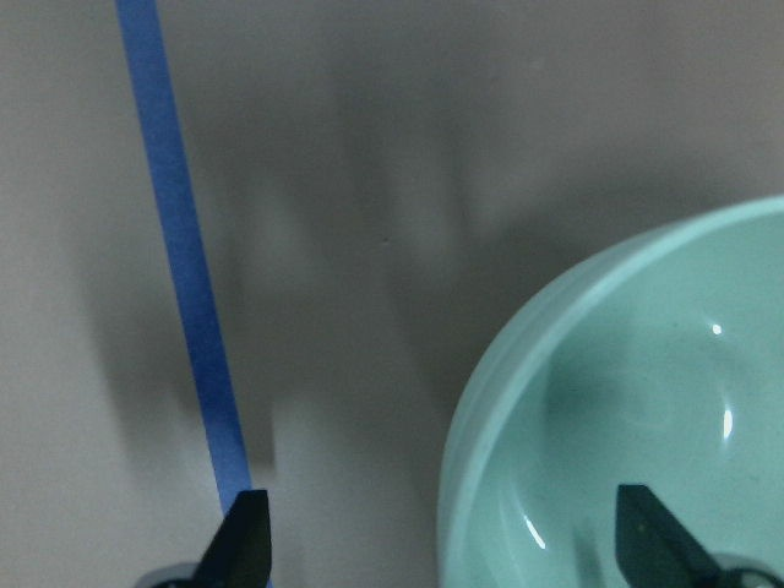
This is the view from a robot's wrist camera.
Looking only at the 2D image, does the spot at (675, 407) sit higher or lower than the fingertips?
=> higher
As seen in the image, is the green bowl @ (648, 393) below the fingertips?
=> no
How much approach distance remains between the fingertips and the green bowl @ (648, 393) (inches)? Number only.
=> 0.8
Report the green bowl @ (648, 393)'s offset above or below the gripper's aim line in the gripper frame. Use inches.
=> 1.0 up
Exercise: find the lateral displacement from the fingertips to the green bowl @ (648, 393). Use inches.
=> 2.6 to the right
